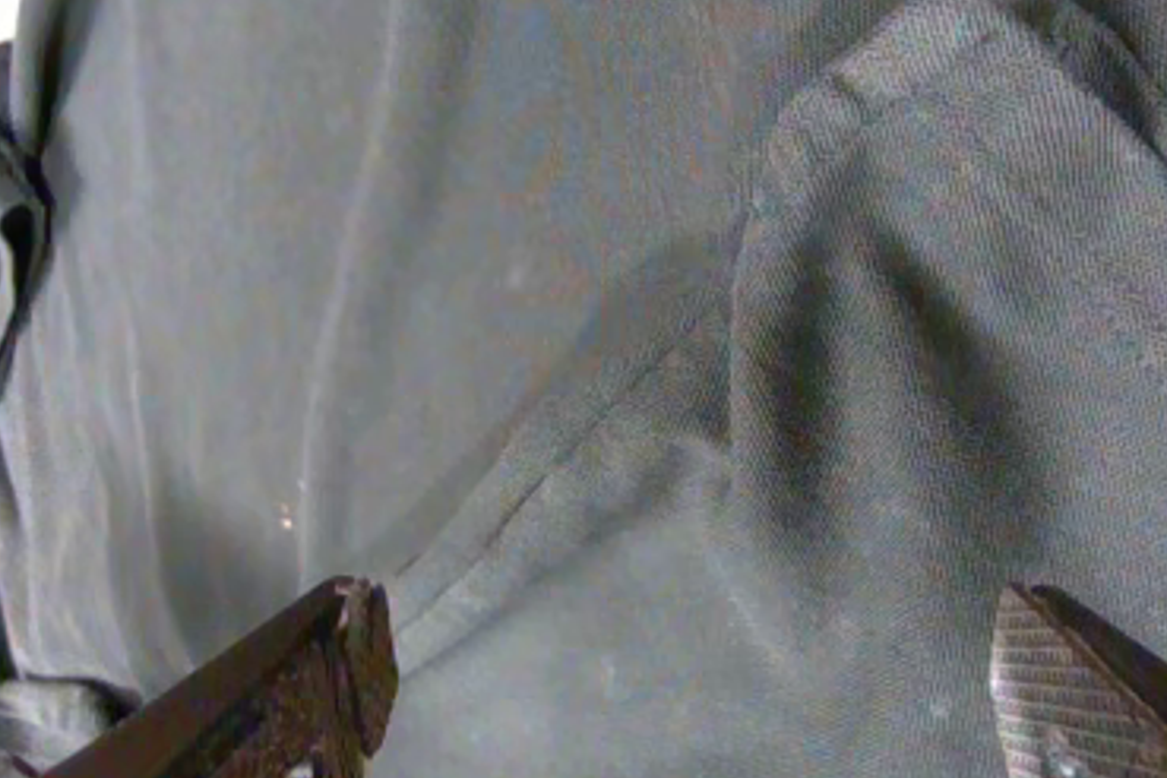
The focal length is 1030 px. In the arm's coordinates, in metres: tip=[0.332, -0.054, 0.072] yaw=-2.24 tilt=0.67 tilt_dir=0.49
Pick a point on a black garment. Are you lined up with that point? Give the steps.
Black garment: at (580, 273)
Spot straight below the gripper: (1003, 400)
Offset right in the picture ≈ -0.090 m
Offset up in the picture ≈ 0.009 m
Picture right, in the arm's axes = (cos(yaw), sin(yaw)) = (cos(-2.24), sin(-2.24)) = (-0.620, -0.784)
Picture up, in the arm's axes = (-sin(yaw), cos(yaw)) = (0.784, -0.620)
Move = offset right × picture right + offset up × picture up = -0.090 × (-0.620, -0.784) + 0.009 × (0.784, -0.620) = (0.063, 0.065) m
New position = tip + move = (0.332, -0.054) + (0.063, 0.065) = (0.395, 0.011) m
Length of the move = √(0.063² + 0.065²) = 0.091 m
Lined up (within 0.02 m)? 0.091 ≥ 0.02, so no
